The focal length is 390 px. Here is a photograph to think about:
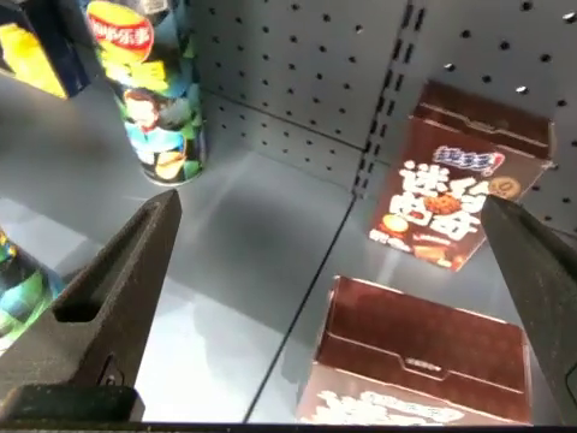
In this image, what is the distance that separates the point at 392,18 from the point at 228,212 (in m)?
0.22

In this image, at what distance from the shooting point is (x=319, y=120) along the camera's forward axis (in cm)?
35.4

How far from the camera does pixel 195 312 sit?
0.33 metres

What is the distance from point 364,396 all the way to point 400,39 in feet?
0.74

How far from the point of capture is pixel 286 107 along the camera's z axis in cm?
35.9

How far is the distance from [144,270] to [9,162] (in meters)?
0.41

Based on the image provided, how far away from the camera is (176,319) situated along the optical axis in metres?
0.33

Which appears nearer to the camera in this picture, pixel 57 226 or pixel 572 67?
pixel 572 67

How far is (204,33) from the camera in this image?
33.7 centimetres

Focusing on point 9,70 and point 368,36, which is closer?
point 368,36

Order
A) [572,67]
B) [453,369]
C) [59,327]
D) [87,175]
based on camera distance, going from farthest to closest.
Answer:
[87,175] > [572,67] > [453,369] > [59,327]

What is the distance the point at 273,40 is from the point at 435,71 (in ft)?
0.42

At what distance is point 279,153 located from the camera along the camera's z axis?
0.41m

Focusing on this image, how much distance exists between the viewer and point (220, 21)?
12.62 inches

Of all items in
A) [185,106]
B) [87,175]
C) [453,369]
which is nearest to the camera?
[453,369]

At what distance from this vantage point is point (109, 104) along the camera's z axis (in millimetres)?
466

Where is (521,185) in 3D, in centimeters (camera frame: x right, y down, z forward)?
(15.4, -2.0, 25.5)

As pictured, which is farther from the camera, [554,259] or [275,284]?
[275,284]

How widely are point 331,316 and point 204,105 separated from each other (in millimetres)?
300

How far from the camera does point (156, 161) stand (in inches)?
14.48

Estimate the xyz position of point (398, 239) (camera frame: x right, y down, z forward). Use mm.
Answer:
(99, 21, 351)

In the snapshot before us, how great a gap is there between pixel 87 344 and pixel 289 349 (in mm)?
258

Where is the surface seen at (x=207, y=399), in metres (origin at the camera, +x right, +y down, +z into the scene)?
(-0.061, 0.137, 0.295)
